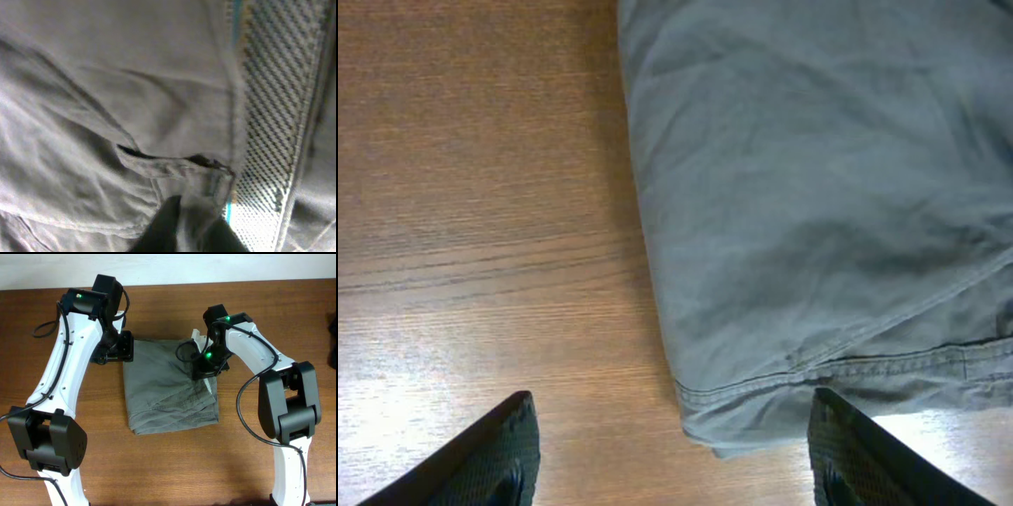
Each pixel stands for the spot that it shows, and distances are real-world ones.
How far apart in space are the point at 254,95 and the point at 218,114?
0.013 meters

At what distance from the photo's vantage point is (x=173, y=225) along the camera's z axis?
0.071 m

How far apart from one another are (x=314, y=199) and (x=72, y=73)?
3.89 inches

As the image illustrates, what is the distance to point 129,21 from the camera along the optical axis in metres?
0.071

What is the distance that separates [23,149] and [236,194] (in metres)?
0.106

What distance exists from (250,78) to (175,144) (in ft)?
0.114

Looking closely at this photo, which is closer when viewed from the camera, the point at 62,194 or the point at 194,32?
the point at 194,32

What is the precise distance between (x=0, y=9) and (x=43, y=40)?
21mm

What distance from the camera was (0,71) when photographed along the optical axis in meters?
0.103

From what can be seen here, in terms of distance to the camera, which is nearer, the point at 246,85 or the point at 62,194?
the point at 246,85

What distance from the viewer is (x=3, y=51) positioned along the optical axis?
0.333ft

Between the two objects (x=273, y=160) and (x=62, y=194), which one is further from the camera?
(x=62, y=194)

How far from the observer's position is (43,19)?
85 millimetres

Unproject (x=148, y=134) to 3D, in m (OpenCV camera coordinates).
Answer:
(-0.007, 0.003, 0.086)

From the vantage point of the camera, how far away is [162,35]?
69 mm

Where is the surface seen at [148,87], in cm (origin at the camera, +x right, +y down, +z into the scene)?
(-0.7, -1.3, 8.1)

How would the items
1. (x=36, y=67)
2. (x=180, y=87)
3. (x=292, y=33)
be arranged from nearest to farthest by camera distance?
1. (x=292, y=33)
2. (x=180, y=87)
3. (x=36, y=67)

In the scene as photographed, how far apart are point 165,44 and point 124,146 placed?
0.142 feet

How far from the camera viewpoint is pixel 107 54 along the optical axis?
80mm

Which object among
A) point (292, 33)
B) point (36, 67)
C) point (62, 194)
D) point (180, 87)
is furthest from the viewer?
point (62, 194)

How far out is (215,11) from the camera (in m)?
0.061

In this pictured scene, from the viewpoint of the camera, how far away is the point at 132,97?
3.32 inches

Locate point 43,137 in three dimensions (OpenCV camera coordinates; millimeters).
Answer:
(-58, 5, 113)
